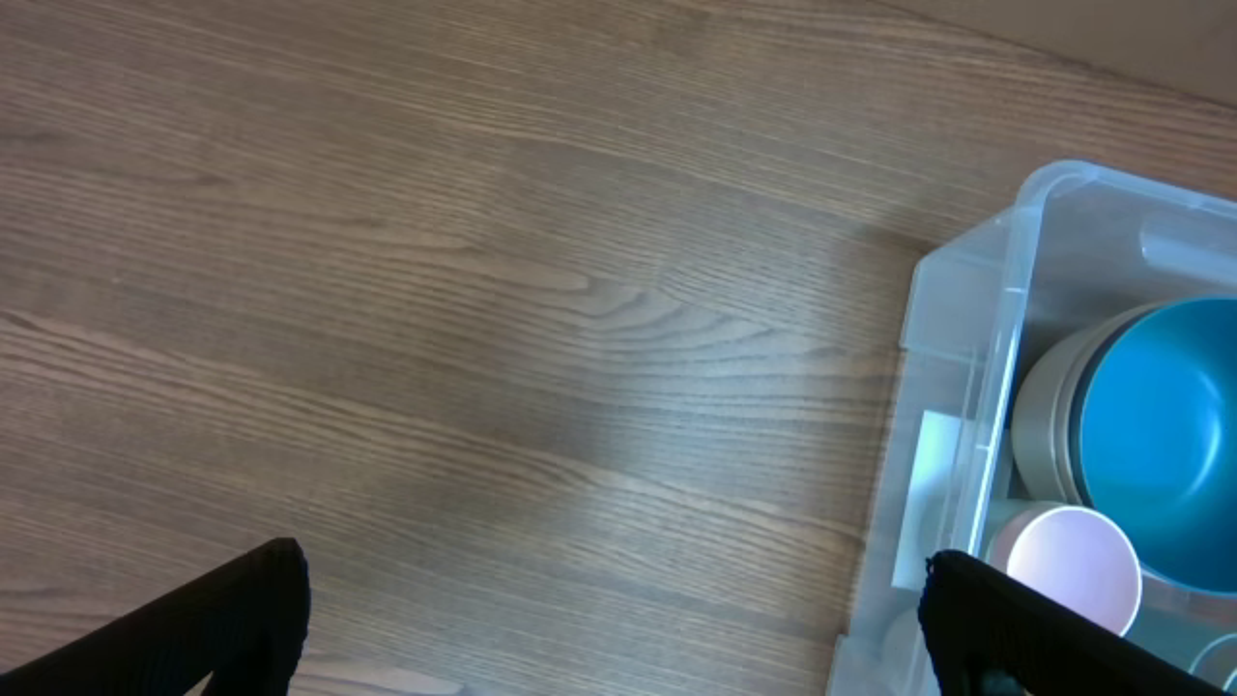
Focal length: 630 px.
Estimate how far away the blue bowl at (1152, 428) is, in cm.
38.9
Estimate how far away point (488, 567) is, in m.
0.420
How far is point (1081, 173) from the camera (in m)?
0.317
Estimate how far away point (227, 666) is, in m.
0.079
